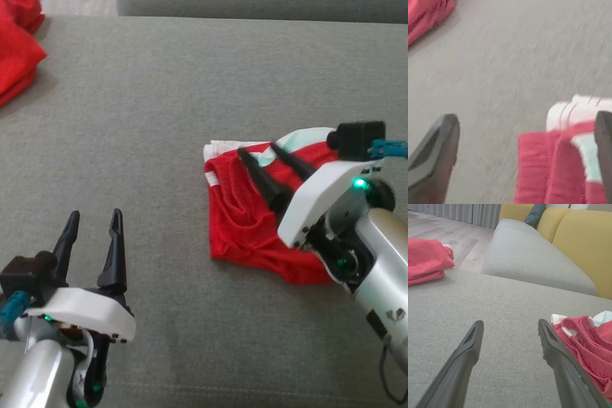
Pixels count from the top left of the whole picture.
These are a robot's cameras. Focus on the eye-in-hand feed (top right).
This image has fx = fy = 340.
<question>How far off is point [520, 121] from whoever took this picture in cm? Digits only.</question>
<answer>23.8</answer>
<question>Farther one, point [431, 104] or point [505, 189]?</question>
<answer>point [431, 104]</answer>
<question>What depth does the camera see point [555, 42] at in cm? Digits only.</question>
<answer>27.0</answer>
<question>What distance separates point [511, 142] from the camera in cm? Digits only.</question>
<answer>23.2</answer>
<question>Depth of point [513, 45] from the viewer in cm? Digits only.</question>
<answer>30.0</answer>
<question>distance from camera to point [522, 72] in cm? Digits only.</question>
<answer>27.0</answer>
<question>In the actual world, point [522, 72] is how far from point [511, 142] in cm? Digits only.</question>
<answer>6.4</answer>
